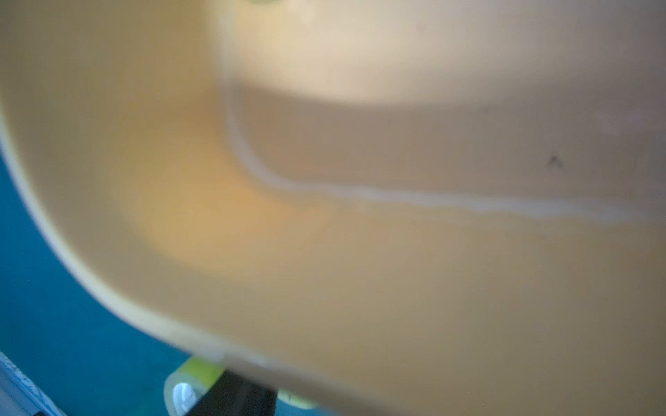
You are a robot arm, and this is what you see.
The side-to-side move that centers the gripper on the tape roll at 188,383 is 8 centimeters left.
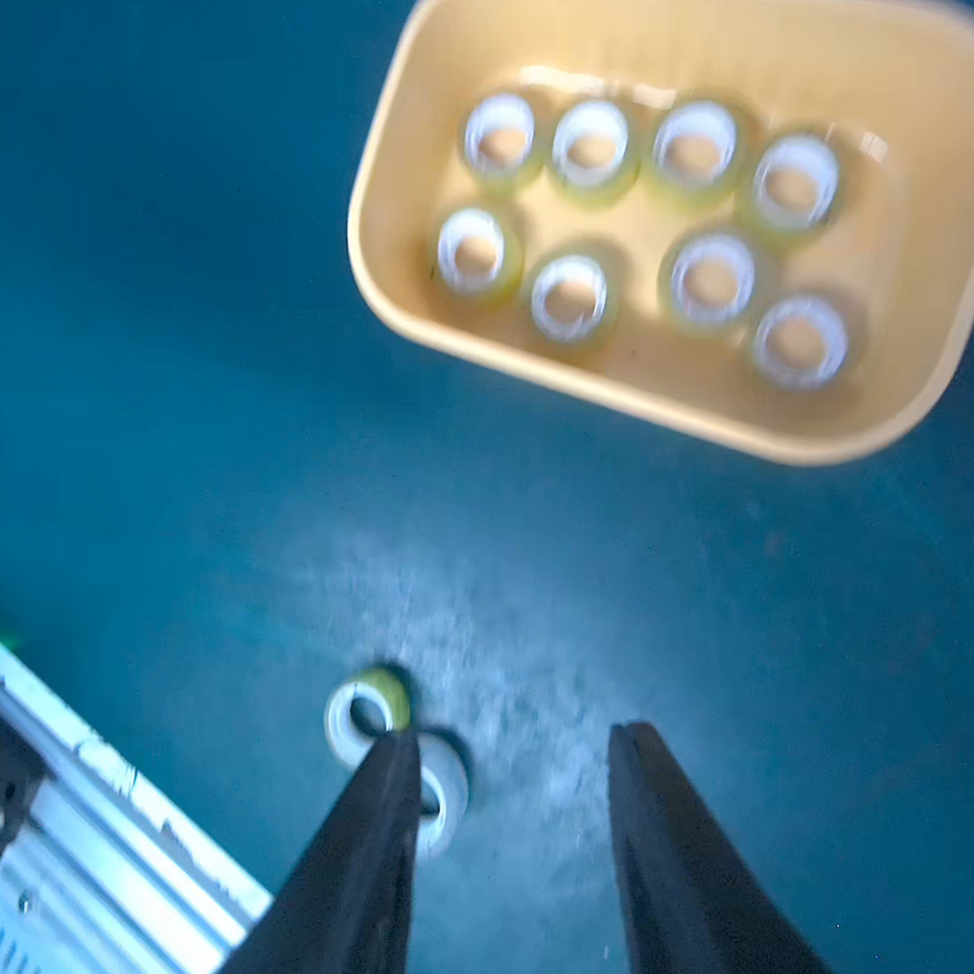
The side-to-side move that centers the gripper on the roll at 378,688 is 6 centimeters left.
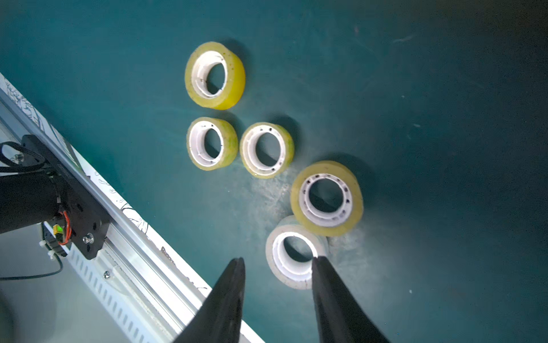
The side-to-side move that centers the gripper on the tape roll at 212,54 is 5 centimeters left.
